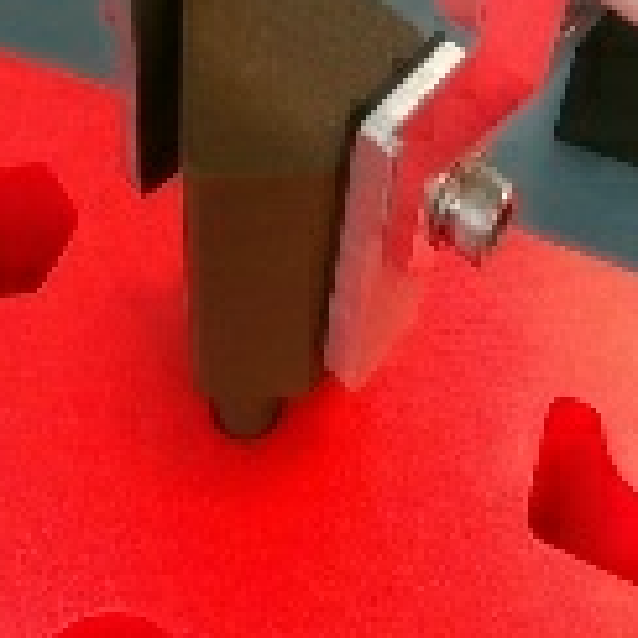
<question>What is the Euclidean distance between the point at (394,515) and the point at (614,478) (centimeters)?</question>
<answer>4.0 cm</answer>
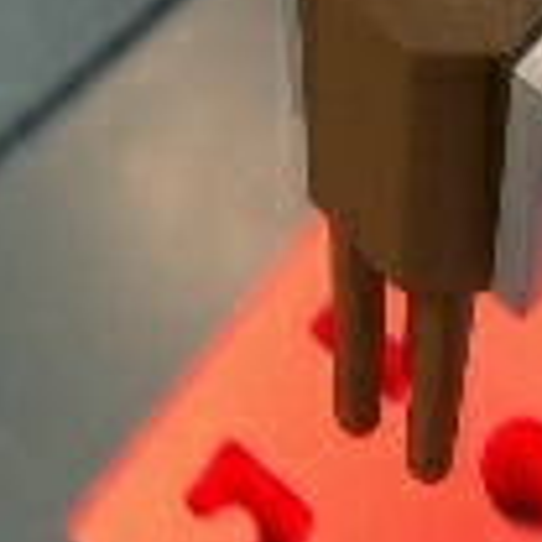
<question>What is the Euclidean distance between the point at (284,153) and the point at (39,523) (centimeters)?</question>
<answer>18.7 cm</answer>
